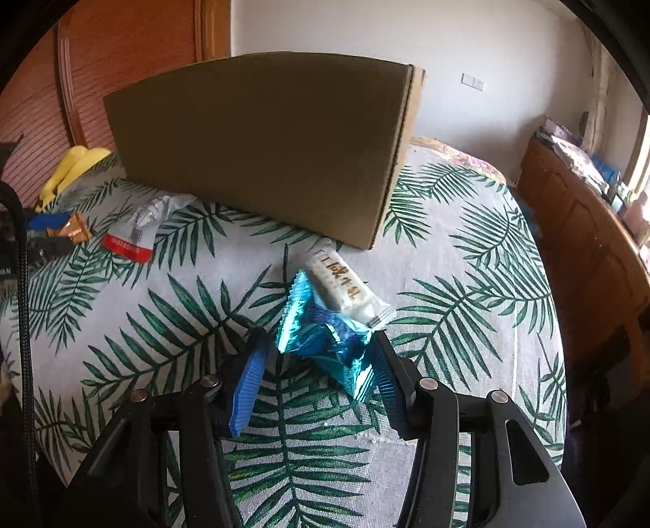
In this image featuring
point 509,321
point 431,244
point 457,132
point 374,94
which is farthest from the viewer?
point 457,132

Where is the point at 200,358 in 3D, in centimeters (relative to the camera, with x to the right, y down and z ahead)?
(-6.2, 4.7, 11.5)

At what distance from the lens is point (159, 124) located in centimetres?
14.7

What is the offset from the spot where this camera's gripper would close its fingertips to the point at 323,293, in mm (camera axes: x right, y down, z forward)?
(2, -24, 2)

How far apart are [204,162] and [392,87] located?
0.14 metres

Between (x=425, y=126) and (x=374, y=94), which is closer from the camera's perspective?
(x=374, y=94)

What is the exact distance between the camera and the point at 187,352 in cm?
11.6

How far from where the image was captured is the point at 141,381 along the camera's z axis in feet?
0.33

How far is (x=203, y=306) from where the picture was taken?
0.14 m

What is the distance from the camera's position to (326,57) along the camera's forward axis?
0.08m

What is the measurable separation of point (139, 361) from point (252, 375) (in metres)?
0.08

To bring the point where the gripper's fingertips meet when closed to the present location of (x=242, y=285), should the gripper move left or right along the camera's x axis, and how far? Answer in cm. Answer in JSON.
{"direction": "left", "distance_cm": 4.7}

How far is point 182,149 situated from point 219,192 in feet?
0.16

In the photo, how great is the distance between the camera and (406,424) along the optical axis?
0.06 metres

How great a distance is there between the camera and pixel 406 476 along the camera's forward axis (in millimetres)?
81

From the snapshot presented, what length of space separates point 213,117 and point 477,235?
23.1 cm

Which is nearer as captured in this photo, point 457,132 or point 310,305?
point 310,305

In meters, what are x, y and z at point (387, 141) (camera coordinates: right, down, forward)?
(0.034, -0.063, 0.108)

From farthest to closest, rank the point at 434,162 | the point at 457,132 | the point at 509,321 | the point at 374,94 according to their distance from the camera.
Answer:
the point at 457,132 → the point at 434,162 → the point at 509,321 → the point at 374,94

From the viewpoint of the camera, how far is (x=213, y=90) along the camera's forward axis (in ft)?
0.37

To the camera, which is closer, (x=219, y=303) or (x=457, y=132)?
(x=219, y=303)

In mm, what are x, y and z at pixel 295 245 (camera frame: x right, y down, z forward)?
(-16, -17, 171)

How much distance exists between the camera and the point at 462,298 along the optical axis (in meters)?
0.15

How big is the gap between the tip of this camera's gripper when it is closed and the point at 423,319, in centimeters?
6.2

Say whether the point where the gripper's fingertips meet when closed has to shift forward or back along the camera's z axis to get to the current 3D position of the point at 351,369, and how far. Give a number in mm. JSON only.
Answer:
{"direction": "back", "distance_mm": 26}

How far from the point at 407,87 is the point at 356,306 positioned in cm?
11.0

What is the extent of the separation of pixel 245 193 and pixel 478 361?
7.67 inches
